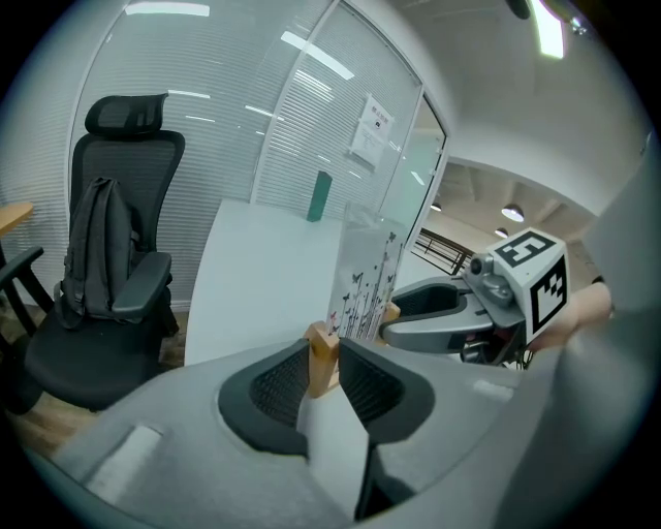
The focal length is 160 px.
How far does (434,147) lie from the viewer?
1.443 meters

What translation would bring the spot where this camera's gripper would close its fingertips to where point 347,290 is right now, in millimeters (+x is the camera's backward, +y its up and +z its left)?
(-5, 32, -7)

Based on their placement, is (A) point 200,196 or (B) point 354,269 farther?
(A) point 200,196

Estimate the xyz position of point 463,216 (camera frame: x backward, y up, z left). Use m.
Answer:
(-3.900, 1.434, -4.257)

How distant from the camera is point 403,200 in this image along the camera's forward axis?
1542mm

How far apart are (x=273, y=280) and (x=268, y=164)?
76.3cm

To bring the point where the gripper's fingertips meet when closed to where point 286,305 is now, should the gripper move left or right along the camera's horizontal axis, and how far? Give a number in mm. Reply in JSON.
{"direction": "left", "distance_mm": 64}

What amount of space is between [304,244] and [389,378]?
1.340 feet

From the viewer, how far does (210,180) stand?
24.13 inches

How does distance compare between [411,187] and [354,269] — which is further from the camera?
[411,187]

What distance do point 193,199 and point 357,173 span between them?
1.055m

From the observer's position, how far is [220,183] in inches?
25.57

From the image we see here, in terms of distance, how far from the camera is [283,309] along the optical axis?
0.195 m

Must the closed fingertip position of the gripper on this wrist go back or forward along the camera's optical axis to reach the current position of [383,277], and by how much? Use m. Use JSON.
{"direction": "forward", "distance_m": 0.023}

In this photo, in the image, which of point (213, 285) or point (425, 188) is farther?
point (425, 188)

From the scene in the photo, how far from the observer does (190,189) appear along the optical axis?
0.577 meters

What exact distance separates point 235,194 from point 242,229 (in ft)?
1.620

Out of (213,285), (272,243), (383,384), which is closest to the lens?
(383,384)

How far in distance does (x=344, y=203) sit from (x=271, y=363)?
116.7cm

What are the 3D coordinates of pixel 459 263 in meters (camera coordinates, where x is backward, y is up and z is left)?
(-1.673, -0.026, -1.700)

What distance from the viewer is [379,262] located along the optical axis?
12.9 cm

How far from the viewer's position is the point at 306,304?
0.220m

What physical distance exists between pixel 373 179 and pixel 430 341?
51.83 inches

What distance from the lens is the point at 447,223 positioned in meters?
4.547

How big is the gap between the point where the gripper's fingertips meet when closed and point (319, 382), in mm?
52

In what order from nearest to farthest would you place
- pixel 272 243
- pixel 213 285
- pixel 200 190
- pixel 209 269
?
pixel 213 285, pixel 209 269, pixel 272 243, pixel 200 190

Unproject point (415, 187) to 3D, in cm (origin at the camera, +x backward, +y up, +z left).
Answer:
(-156.7, 86.2, -101.7)
